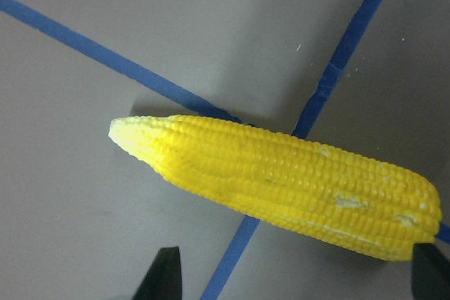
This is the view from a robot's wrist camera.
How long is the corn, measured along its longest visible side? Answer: 0.182 m.
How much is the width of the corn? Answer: 0.047 m.
